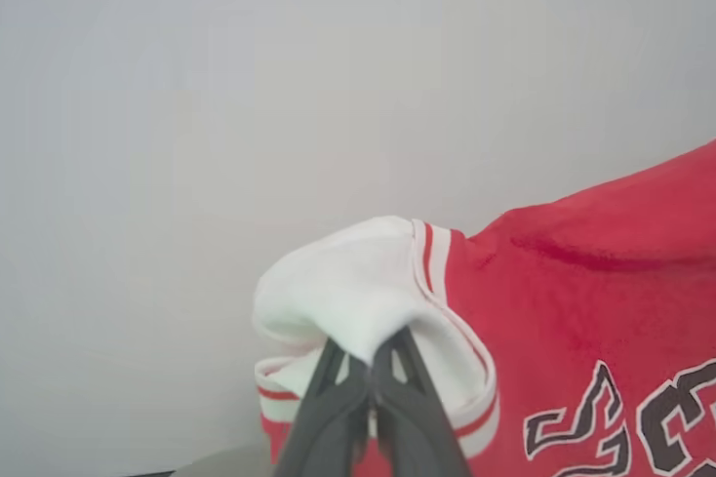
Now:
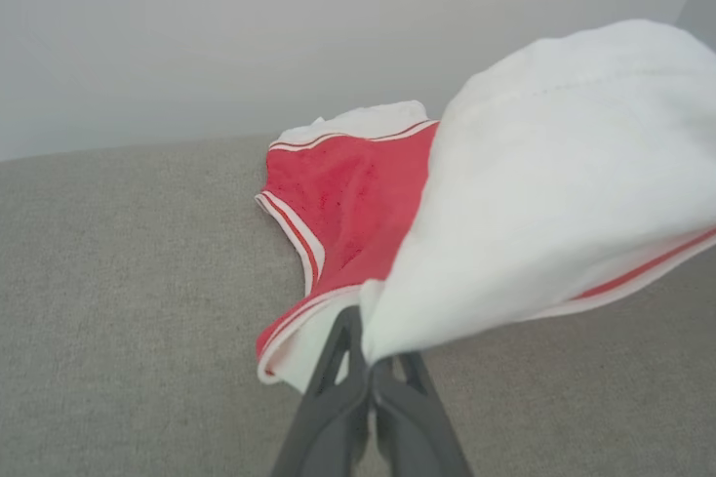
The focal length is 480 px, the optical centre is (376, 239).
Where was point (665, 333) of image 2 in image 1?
out of view
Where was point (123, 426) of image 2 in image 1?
out of view
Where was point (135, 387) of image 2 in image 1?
out of view
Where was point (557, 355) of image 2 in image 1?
out of view
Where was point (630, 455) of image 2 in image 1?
out of view
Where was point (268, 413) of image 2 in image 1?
out of view
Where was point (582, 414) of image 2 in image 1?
out of view
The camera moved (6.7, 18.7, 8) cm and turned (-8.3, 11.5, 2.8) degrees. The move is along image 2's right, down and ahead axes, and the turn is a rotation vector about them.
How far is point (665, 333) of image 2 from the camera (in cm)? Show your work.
Match in image 1: out of view, so can't triangulate
Estimated depth ≈ 27.5 cm
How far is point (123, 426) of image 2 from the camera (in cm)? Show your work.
Match in image 1: out of view, so can't triangulate
Estimated depth ≈ 23.6 cm
